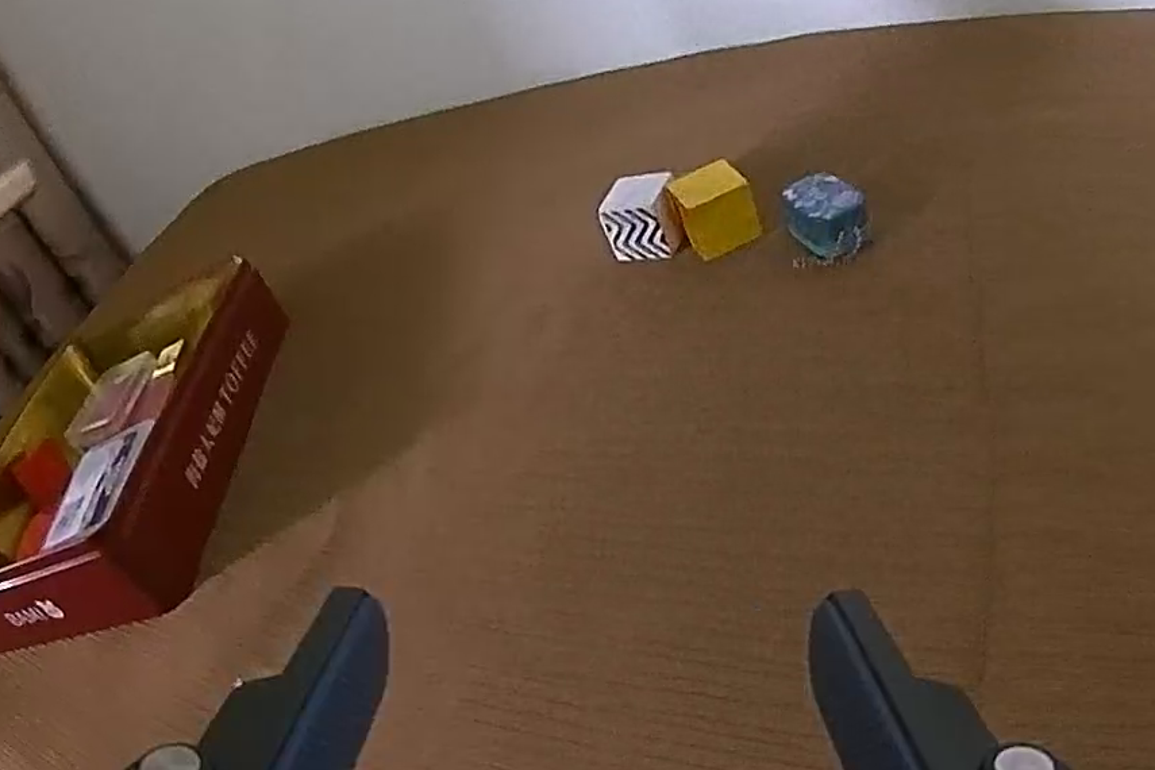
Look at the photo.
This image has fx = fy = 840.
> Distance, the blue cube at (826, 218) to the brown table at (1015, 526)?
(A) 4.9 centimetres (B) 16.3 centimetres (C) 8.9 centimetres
(B)
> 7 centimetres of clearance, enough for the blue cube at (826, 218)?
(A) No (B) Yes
(B)
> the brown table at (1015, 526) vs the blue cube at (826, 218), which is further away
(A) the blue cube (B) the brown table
(A)
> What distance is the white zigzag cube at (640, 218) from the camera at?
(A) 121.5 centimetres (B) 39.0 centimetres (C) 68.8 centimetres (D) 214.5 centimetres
(B)
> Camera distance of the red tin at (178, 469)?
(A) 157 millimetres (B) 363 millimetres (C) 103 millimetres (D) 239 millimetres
(B)
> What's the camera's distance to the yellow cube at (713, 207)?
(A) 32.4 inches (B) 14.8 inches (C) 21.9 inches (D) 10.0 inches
(B)
